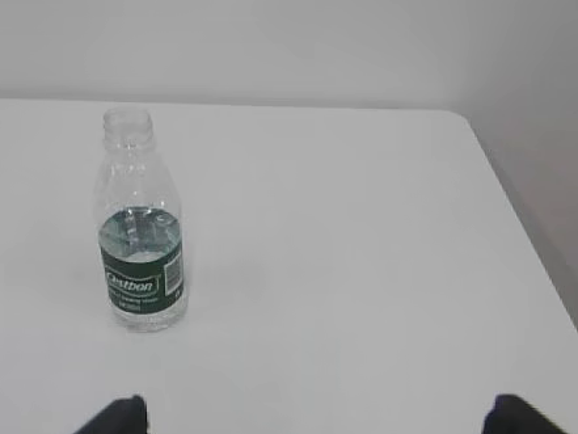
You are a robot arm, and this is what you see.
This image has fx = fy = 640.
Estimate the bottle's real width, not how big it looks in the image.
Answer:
54 millimetres
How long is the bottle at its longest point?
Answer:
162 millimetres
